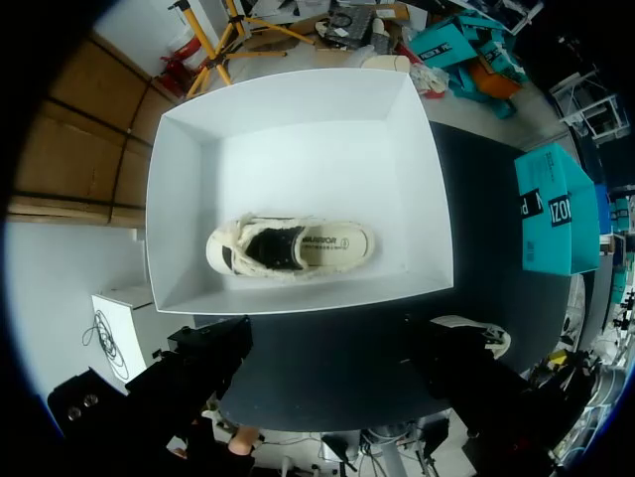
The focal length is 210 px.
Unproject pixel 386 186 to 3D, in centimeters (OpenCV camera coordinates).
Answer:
(10.0, -10.6, 34.3)

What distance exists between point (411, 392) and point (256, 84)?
62.0 cm

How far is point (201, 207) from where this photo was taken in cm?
33.5

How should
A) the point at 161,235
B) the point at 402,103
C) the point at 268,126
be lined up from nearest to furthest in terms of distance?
the point at 161,235, the point at 402,103, the point at 268,126

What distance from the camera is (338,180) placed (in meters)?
0.341

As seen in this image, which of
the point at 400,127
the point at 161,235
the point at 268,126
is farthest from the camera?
the point at 268,126

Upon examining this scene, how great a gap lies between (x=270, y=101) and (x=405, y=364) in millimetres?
523

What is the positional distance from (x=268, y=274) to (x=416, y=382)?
37.7 centimetres

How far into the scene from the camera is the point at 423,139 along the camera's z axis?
0.734 feet

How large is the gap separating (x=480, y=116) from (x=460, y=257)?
5.466 ft

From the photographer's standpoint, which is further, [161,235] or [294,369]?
[294,369]

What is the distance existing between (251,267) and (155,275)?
0.143 meters

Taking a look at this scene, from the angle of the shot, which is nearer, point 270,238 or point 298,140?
point 270,238

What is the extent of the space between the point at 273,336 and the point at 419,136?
39.2cm

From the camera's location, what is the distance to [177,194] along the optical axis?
0.265 m

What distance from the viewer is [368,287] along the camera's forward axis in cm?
28.2

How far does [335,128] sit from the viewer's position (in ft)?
1.114

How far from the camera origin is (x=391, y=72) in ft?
0.661

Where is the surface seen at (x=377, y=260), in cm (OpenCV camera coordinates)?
(8.1, 2.2, 34.4)

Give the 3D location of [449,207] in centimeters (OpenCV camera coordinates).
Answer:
(23.1, -7.7, 34.8)

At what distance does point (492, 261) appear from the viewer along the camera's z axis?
0.352 metres

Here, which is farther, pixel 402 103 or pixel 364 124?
pixel 364 124

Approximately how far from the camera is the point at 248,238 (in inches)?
10.37
